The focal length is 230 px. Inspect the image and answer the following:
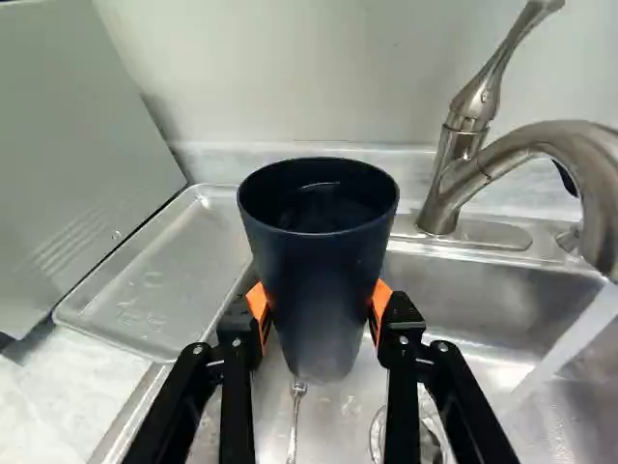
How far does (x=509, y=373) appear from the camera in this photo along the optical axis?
1.297 ft

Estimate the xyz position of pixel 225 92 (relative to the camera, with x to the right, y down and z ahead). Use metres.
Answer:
(-0.162, -0.263, 0.403)

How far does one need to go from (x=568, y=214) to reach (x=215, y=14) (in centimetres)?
62.2

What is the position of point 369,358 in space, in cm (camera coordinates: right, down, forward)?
(9.9, 22.1, 44.1)

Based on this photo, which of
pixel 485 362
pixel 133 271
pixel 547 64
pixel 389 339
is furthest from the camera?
pixel 485 362

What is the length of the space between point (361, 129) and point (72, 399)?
20.56 inches

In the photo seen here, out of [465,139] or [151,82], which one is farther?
[151,82]

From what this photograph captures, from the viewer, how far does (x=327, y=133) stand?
411 mm

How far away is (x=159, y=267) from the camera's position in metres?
0.371

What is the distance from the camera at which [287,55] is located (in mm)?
343

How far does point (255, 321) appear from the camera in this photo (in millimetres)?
137

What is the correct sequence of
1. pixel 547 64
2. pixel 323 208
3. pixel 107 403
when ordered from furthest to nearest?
1. pixel 547 64
2. pixel 107 403
3. pixel 323 208

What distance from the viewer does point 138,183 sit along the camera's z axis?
1.283 feet

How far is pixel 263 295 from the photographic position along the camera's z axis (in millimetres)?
160

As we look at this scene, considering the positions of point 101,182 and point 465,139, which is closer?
point 465,139

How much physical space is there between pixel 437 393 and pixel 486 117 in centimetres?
26.3

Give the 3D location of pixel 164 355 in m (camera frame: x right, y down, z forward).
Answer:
(-0.174, 0.129, 0.262)

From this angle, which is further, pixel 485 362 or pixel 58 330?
pixel 485 362

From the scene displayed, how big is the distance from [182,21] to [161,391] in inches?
19.26

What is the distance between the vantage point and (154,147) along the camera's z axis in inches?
16.15

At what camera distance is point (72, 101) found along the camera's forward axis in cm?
28.9

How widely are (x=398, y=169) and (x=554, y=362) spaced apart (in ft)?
1.053

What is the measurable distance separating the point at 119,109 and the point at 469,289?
60.6cm
